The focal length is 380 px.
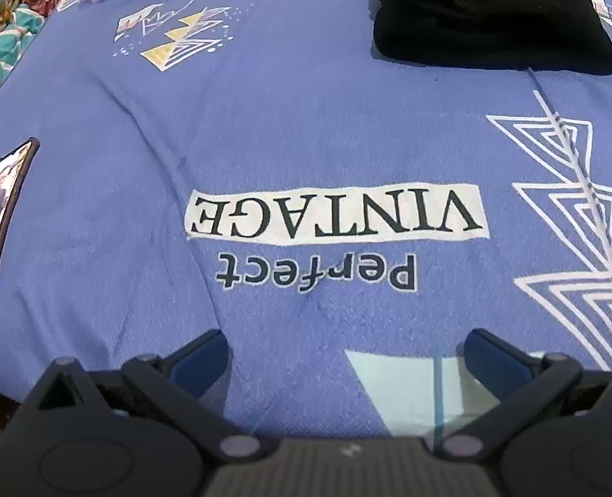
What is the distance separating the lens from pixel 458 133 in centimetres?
19.7

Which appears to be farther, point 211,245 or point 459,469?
point 211,245

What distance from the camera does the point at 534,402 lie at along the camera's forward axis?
0.208 feet

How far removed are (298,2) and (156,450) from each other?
0.387 m

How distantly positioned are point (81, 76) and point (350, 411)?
1.362 ft

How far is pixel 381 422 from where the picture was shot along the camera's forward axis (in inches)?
5.14

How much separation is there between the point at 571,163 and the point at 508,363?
5.61 inches

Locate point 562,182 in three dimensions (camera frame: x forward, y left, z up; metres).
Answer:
(0.166, -0.136, 0.036)

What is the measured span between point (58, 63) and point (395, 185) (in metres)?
0.484

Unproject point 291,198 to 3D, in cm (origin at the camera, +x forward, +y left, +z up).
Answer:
(19.3, 0.7, 2.6)

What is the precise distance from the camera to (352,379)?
141mm

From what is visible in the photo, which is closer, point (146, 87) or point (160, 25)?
point (146, 87)

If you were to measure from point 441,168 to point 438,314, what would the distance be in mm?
81

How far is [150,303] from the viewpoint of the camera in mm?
173

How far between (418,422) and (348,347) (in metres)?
0.041

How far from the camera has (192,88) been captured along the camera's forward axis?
0.261 metres

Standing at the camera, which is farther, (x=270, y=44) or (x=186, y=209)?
(x=270, y=44)

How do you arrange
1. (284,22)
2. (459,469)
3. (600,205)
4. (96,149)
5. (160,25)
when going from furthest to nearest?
(160,25), (284,22), (96,149), (600,205), (459,469)

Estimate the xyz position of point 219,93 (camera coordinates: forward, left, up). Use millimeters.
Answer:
(253, 65, 111)

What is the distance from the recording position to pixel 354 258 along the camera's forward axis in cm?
16.8

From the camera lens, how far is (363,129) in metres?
0.211

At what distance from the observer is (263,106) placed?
0.237m

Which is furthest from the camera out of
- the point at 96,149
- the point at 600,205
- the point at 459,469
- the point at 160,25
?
the point at 160,25
